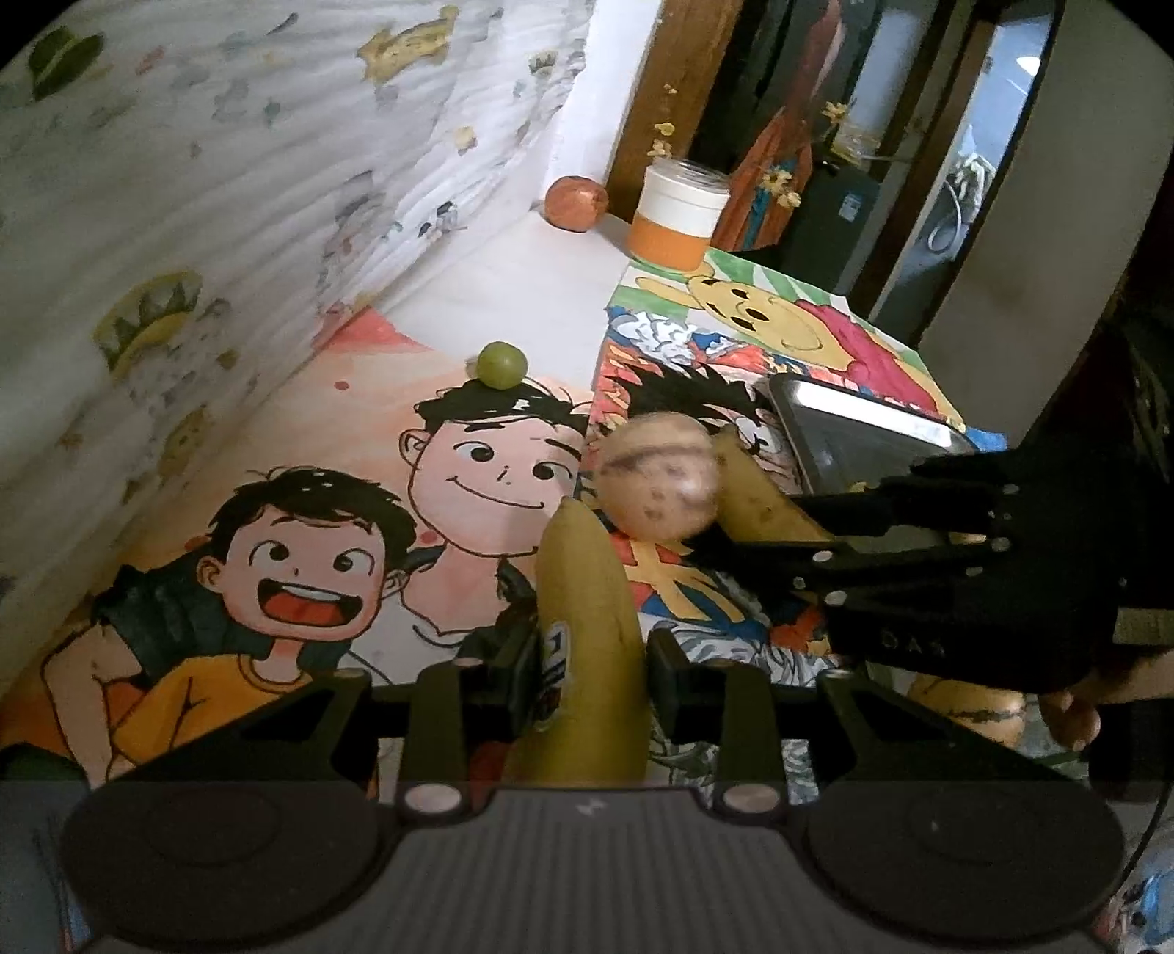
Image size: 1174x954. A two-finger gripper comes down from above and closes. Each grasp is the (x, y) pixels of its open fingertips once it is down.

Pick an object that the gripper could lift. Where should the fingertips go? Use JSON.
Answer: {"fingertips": [[589, 452], [701, 553]]}

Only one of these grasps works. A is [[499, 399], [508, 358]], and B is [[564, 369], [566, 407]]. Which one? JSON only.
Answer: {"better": "A", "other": "misses"}

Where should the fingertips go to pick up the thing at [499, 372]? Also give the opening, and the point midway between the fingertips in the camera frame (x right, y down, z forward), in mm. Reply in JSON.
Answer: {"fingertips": [[434, 364], [564, 390]], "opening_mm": 69, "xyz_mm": [-48, -68, 273]}

